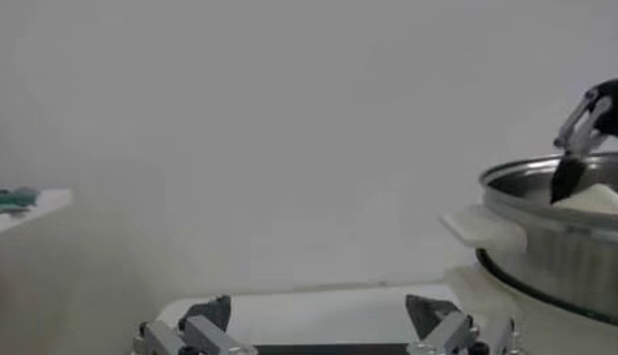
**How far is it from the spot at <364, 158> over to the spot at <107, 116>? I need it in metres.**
Around 0.398 m.

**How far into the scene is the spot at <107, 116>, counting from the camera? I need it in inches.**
Around 26.1 in.

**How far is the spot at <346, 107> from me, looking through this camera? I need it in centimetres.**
Around 66.1 cm.

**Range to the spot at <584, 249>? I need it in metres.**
Around 0.283 m.

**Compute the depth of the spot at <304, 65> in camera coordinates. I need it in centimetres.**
Around 64.9 cm.

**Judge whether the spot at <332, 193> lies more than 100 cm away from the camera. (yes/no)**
No.

